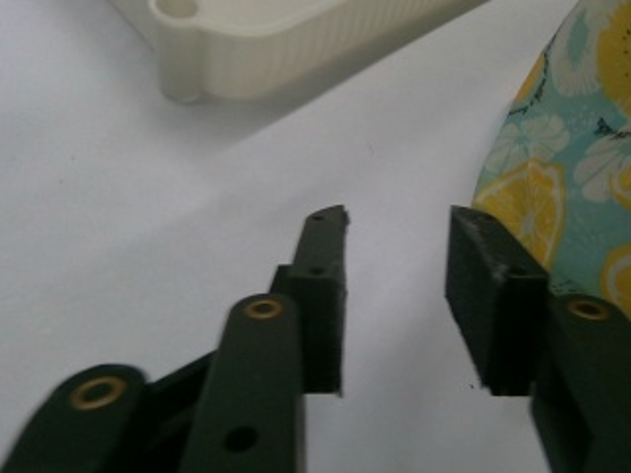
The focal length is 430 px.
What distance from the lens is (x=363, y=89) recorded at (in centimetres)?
19.6

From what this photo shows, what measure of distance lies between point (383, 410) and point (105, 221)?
0.361 feet

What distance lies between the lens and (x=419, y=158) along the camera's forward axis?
0.614ft

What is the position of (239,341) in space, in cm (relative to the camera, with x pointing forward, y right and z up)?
(6.7, -1.1, -1.6)

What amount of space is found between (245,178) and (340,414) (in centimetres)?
9.0

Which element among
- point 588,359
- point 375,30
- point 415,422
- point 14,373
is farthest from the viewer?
point 375,30

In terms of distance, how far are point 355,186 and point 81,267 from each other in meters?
0.099

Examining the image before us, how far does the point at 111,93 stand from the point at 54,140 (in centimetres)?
2.7

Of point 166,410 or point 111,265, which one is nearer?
point 166,410

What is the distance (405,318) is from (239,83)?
106mm

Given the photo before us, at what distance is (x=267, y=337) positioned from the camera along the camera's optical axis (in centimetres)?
6.8

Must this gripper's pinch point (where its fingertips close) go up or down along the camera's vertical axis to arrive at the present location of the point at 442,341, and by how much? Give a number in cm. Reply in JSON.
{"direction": "down", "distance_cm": 3.7}

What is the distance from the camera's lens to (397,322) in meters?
0.155

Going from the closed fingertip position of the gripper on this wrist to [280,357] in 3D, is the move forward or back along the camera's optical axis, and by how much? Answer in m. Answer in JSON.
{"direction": "back", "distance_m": 0.047}

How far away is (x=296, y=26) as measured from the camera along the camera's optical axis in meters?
0.148

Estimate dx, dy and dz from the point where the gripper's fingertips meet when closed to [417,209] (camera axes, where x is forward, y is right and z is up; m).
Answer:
(0.066, 0.022, 0.013)

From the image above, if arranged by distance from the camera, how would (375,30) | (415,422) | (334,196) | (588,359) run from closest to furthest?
(588,359), (415,422), (334,196), (375,30)

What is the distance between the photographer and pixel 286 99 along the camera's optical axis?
7.15 inches

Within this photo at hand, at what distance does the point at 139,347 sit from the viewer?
0.132 metres

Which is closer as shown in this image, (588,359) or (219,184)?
(588,359)

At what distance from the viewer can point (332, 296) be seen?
0.078m

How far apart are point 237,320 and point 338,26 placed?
0.138 meters

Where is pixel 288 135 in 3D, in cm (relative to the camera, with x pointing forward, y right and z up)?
(17.5, -1.0, 4.1)

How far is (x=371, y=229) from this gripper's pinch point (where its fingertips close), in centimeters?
5.7

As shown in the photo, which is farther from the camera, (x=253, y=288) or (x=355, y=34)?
(x=355, y=34)

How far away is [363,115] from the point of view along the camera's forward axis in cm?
18.9

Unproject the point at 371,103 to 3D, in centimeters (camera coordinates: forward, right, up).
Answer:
(19.3, 2.6, 6.1)
